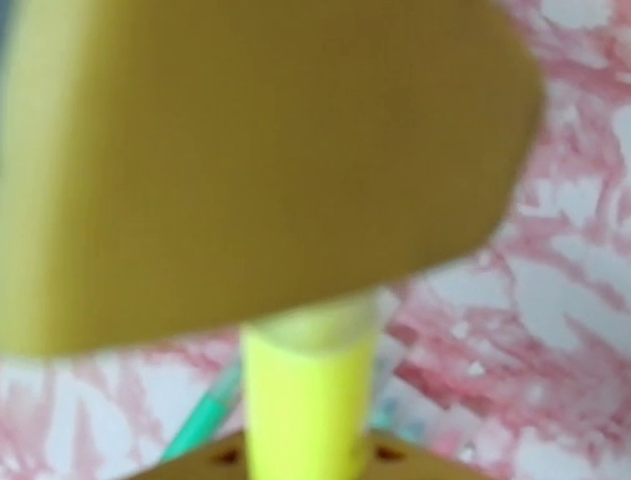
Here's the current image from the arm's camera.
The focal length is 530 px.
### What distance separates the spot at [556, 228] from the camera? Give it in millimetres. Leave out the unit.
225

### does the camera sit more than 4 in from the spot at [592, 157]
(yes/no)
Yes.

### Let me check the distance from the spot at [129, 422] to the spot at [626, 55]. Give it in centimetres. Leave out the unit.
34.4

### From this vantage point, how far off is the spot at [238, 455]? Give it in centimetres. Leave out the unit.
8.1

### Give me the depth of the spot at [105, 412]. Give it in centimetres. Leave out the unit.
26.7

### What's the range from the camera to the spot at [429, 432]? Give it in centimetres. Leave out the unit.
20.9

